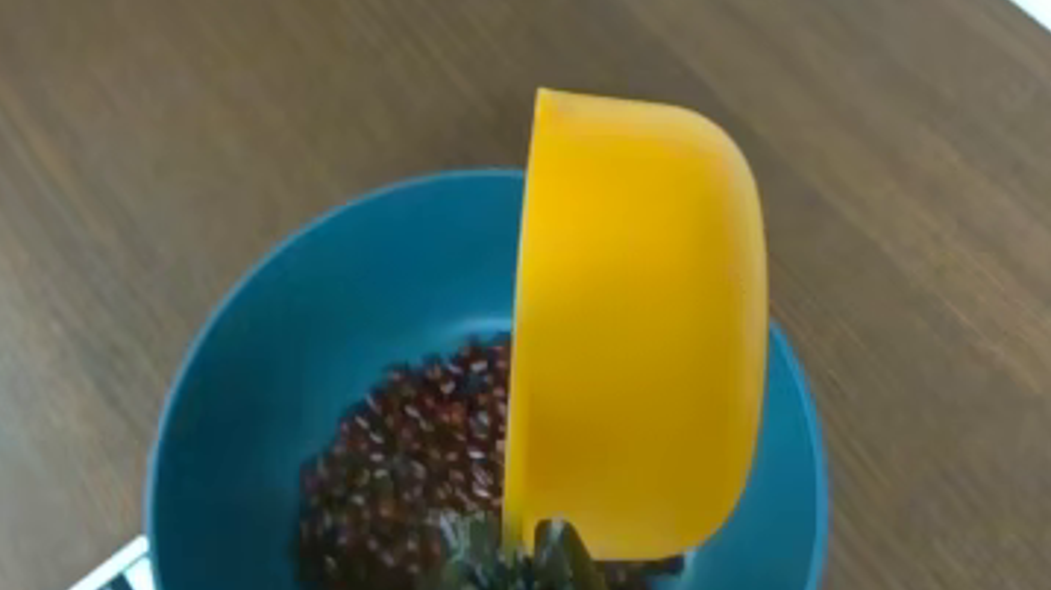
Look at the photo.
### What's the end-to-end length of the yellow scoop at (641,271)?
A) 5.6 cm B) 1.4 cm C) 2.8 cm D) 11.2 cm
A

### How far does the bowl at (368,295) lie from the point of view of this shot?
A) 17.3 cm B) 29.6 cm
B

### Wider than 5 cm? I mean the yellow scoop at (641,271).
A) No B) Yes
A

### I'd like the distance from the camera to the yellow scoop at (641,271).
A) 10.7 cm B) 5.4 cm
A

